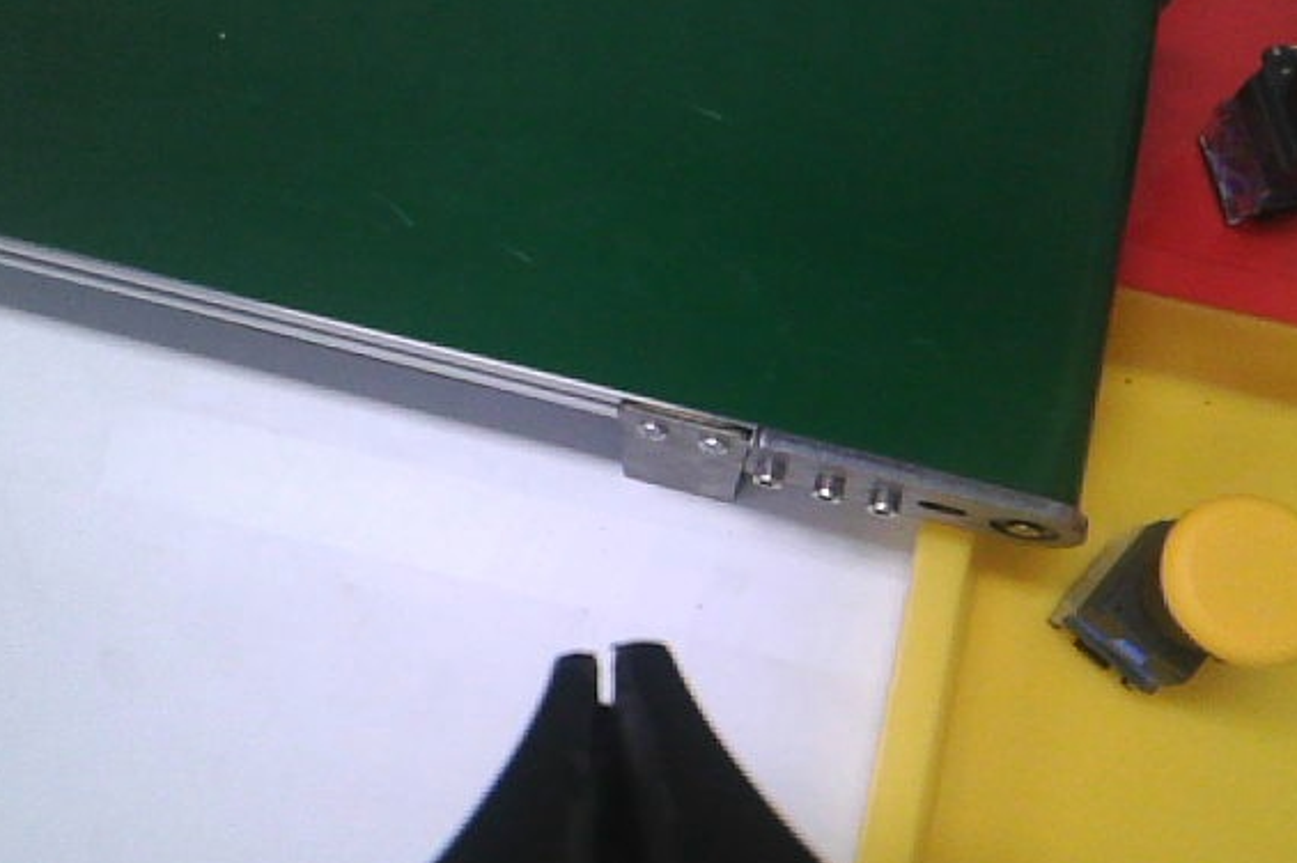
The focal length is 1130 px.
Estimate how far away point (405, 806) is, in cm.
31.5
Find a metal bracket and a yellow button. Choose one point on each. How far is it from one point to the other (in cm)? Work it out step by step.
Metal bracket: at (685, 451), depth ~ 29.3 cm
Yellow button: at (1249, 572), depth ~ 25.2 cm
Offset across the image ~ 12.4 cm
Depth offset = 29.3 - 25.2 = 4.1 cm
Straight-line distance = sqrt(offset across the image**2 + depth offset**2) = sqrt(12.4**2 + 4.1**2) = 13.1 cm
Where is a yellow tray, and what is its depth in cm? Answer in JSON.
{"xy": [1086, 841], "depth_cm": 30.6}
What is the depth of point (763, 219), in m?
0.289
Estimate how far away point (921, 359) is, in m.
0.277
